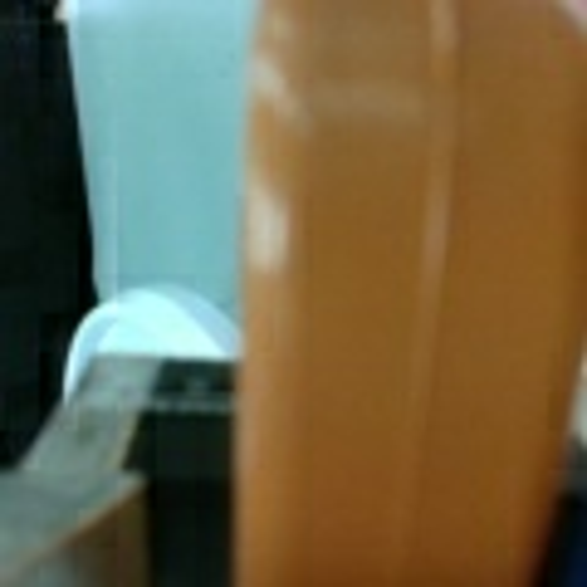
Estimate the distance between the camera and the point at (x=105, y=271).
roughly 55.2 centimeters
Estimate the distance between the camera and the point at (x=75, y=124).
roughly 58.7 centimeters
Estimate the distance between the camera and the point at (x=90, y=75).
roughly 51.7 centimeters
